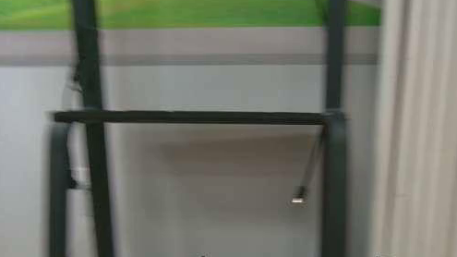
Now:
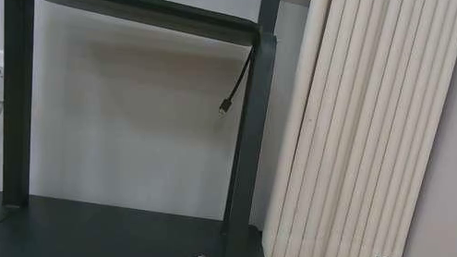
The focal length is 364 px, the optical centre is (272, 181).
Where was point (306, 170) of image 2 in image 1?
[404, 251]
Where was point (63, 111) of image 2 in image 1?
[145, 214]
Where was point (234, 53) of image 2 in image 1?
[304, 129]
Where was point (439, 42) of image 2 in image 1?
out of view
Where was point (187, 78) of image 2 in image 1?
[258, 163]
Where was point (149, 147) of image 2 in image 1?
[229, 237]
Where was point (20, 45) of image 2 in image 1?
[100, 168]
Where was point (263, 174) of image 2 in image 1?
[353, 251]
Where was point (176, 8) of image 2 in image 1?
[236, 118]
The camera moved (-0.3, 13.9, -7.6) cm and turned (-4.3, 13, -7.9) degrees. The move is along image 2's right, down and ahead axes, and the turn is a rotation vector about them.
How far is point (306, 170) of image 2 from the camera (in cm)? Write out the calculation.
Match in image 1: (404, 251)
Lens distortion: small
With the camera's turn undone = (404, 251) rotated by (4.3, -13, 7.9) degrees = (307, 231)
Parallax in y = 231 − 170 = 61 px
Pixels from centre = 231 − 181 = 50 px
Depth = (focal length × move down − pixels from centre × move ahead) / parallax = (364 × 13.9 − 50 × (-7.6)) / 61 = (5059.6 − (-380)) / 61 = 5439.6 / 61 = 89.2 cm
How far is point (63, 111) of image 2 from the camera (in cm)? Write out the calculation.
Match in image 1: (145, 214)
Lens distortion: small
With the camera's turn undone = (145, 214) rotated by (4.3, -13, 7.9) degrees = (41, 163)
Parallax in y = 163 − 111 = 52 px
Pixels from centre = 163 − 181 = -18 px
Depth = (focal length × move down − pixels from centre × move ahead) / parallax = (364 × 13.9 − (-18) × (-7.6)) / 52 = (5059.6 − 136.8) / 52 = 4922.8 / 52 = 94.7 cm
